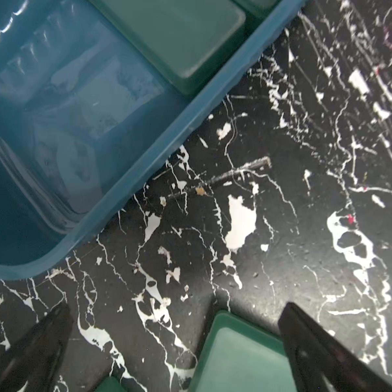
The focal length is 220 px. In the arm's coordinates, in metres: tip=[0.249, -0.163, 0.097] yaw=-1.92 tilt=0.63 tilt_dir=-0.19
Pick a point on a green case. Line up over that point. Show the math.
Green case: at (241, 356)
Going straight down, the gripper lands at: (191, 272)
Error right in the picture ~ 0.035 m
Error up in the picture ~ -0.046 m
Picture right, in the arm's axes = (cos(yaw), sin(yaw)) = (cos(-1.92), sin(-1.92)) = (-0.342, -0.940)
Picture up, in the arm's axes = (-sin(yaw), cos(yaw)) = (0.940, -0.342)
Move = error right * picture right + error up * picture up = 0.035 * (-0.342, -0.940) + (-0.046) * (0.940, -0.342) = (-0.055, -0.017) m
Goal = tip + move = (0.249, -0.163) + (-0.055, -0.017) = (0.194, -0.180) m
Length of the move = sqrt((-0.055)**2 + (-0.017)**2) = 0.058 m
Already lined up (within 0.02 m)? 0.058 >= 0.02, so no
